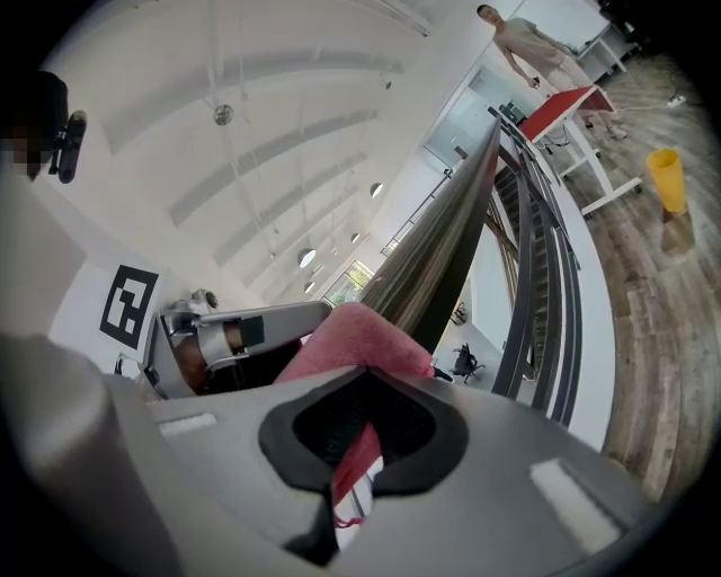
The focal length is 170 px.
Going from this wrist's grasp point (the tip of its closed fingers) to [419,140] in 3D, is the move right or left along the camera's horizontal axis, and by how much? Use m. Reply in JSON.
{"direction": "right", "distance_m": 1.352}

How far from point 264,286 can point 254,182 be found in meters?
3.093

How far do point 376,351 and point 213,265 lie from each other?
12.494 feet

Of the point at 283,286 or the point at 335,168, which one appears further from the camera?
the point at 283,286

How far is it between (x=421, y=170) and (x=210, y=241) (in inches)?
204.15

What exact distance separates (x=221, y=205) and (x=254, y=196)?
0.610 metres

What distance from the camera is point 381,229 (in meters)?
6.674

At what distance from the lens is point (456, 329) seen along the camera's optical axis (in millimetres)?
4457

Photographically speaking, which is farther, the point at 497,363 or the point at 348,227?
the point at 348,227

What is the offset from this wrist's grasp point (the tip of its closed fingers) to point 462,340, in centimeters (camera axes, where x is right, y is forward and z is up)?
(244.1, 380.9, -135.2)

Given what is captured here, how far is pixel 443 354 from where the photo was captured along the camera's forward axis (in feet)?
13.596

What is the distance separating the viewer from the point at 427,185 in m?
4.301

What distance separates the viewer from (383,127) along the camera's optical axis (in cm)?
368.2

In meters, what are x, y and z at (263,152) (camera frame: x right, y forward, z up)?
(-1.620, 2.008, 2.077)

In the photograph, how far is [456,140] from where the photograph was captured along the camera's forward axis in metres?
3.652

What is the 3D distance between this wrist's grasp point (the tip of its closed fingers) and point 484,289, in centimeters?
251.6

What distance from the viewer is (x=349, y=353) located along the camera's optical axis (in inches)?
4.11

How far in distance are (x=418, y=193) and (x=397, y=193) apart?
0.757 meters

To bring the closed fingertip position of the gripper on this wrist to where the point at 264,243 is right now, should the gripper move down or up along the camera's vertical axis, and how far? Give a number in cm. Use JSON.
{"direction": "up", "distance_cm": 100.4}

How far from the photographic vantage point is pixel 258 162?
2.080 meters

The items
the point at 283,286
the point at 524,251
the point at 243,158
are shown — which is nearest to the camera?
the point at 524,251

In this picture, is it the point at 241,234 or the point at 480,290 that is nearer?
the point at 480,290

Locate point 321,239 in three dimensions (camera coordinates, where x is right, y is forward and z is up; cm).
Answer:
(-155.6, 562.5, 159.4)

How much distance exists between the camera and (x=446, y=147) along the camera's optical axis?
396.3cm

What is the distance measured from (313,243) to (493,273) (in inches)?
195.00

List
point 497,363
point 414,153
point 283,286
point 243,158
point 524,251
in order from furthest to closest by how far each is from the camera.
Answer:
point 283,286
point 414,153
point 497,363
point 243,158
point 524,251

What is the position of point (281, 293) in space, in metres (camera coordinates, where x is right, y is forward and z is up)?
(-2.958, 5.496, -0.264)
